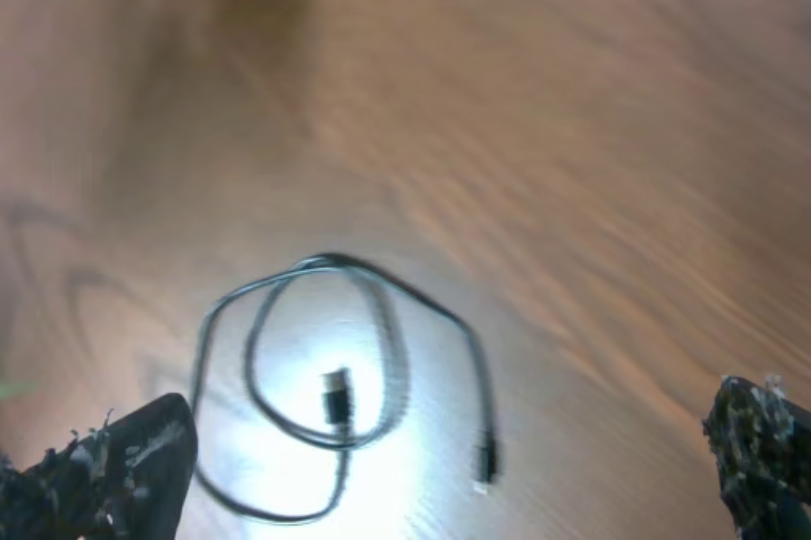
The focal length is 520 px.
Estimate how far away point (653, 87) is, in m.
0.322
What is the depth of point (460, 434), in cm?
33.3
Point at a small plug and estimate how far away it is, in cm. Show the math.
Pixel: (338, 379)
Opposite edges: (337, 369), (337, 425)
Size in the image = 425 - 369 = 56 px
Real size ≈ 3.8 cm
Depth = focal length · real size / size in the image = 520 · 3.8 / 56 = 35.3 cm
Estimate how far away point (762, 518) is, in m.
0.081
